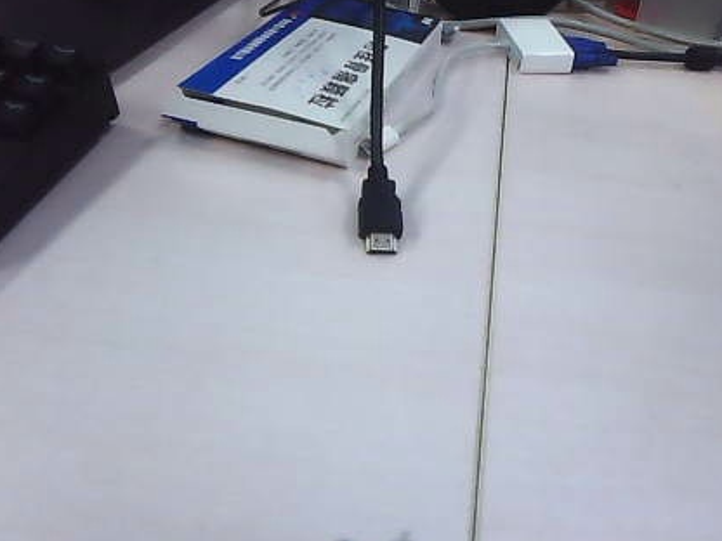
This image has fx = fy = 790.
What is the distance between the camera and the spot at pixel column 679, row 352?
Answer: 315 millimeters
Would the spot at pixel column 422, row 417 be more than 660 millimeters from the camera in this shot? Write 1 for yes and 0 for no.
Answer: 0
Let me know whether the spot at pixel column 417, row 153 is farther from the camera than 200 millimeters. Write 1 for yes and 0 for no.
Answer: 1
